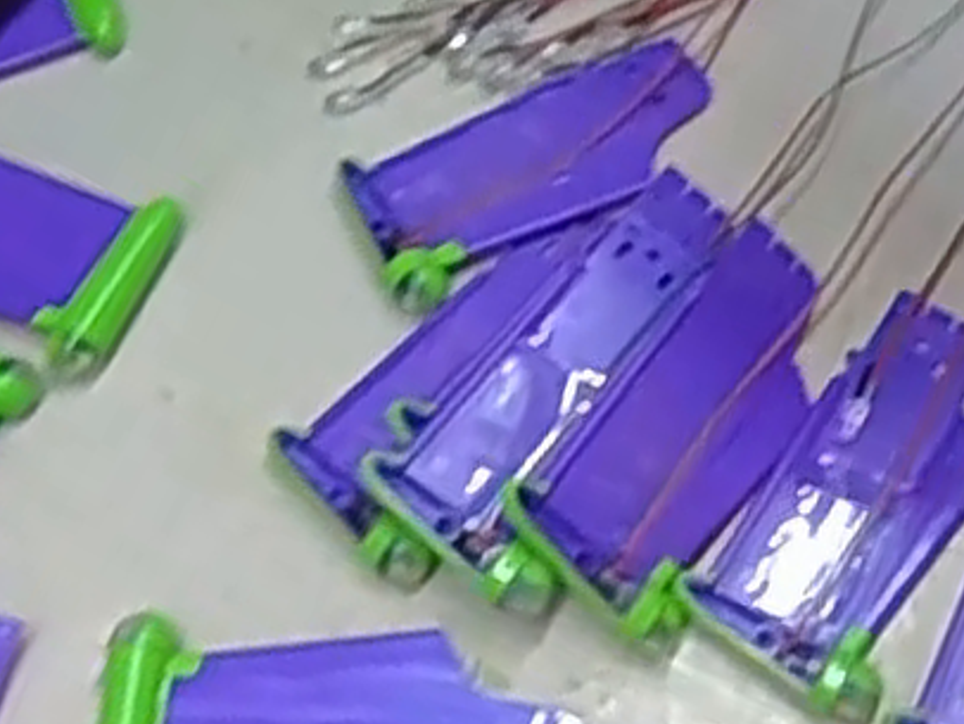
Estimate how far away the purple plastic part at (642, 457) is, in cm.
34.1
